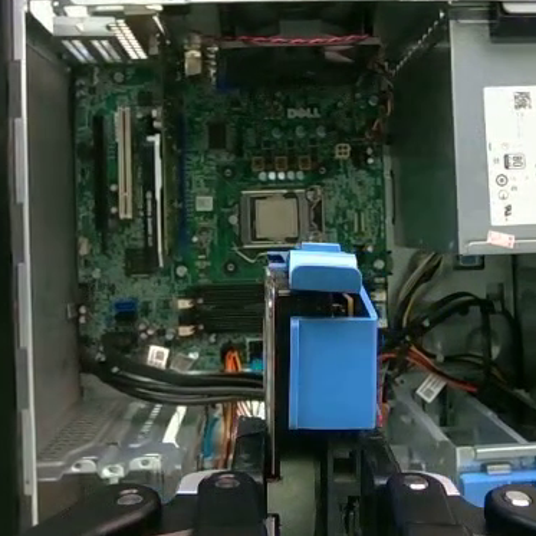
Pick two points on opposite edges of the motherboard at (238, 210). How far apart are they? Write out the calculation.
Actual span ≈ 24.1 cm
Opposite edges: (78, 215), (384, 207)
Apparent span = √((384 - 78)² + (215 - 207)²) = 306 px
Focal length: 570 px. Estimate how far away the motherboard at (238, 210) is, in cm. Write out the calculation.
Depth = focal length · actual span / apparent span = 570 · 24.1 / 306 = 44.9 cm
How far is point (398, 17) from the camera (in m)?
0.328
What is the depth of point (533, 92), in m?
0.319
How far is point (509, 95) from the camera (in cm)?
31.8
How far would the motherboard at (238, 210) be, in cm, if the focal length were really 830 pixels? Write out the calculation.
Depth = focal length · actual span / apparent span = 830 · 24.1 / 306 = 65.4 cm
